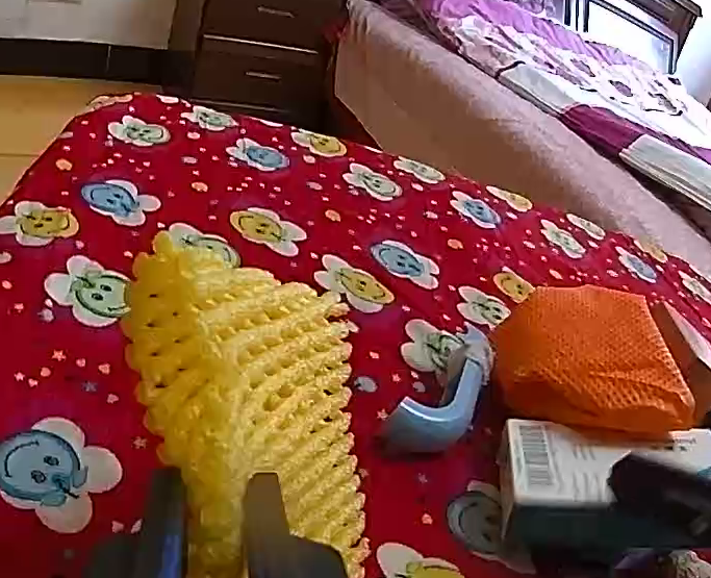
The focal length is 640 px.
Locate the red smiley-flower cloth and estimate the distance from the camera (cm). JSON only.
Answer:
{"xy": [45, 303], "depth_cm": 21.7}

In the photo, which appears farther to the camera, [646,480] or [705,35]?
[705,35]

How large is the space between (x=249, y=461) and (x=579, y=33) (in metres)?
2.299

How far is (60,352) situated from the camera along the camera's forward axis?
0.202 m

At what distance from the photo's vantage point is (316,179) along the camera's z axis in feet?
1.256

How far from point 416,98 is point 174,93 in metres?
0.769

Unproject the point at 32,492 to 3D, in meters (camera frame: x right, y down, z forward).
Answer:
(-0.088, 0.057, 0.156)

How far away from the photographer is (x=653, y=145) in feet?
3.871

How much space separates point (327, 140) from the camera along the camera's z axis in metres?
0.434

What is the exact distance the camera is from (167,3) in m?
1.808

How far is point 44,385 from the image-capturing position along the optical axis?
18.7 cm

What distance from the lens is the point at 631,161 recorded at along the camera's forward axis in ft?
3.834

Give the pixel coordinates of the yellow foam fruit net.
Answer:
(243, 386)

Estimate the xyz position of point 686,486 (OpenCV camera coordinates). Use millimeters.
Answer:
(99, 54, 163)

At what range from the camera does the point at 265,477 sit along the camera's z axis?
0.369ft

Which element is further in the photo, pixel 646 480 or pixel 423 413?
pixel 423 413

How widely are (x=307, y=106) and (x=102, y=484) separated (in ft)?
5.835

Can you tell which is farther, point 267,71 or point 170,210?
point 267,71

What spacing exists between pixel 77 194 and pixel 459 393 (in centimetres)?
19.7
